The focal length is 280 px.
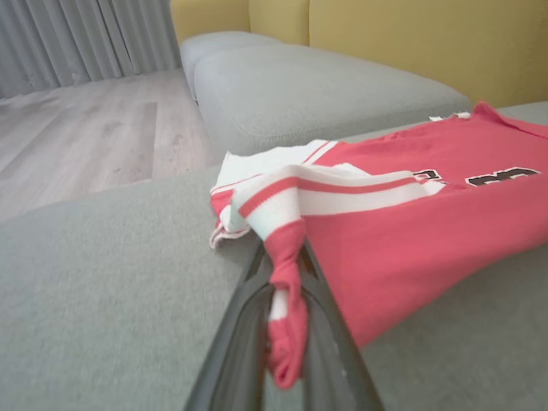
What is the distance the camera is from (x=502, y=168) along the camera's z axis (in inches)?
9.54

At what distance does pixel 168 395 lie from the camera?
132 millimetres

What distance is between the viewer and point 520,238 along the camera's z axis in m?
0.16

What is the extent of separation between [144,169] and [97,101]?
1.49 m

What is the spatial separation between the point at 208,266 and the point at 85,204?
0.20 m

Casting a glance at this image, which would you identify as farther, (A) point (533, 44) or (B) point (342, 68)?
(B) point (342, 68)

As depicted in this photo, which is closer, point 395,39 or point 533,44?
point 533,44

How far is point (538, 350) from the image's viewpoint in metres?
0.13

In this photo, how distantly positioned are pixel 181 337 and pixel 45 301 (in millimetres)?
114

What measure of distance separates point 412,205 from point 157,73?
341.5cm

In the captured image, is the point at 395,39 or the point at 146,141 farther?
the point at 146,141

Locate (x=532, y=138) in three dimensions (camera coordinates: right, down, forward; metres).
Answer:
(0.287, -0.075, 0.294)

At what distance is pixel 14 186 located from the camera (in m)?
1.17

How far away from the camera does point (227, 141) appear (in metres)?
0.62

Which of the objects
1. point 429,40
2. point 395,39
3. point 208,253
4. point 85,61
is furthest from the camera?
point 85,61

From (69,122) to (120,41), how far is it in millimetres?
1564

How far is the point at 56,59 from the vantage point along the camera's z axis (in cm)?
279.5

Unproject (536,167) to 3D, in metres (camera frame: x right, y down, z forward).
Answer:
(0.238, -0.035, 0.239)

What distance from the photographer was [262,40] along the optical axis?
5.425ft

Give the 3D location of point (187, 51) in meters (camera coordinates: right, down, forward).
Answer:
(-0.566, -1.012, 1.857)

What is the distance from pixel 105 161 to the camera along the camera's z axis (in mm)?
1279

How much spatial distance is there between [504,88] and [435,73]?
0.19 meters

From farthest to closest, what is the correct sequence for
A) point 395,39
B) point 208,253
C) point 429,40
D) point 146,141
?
point 146,141 → point 395,39 → point 429,40 → point 208,253
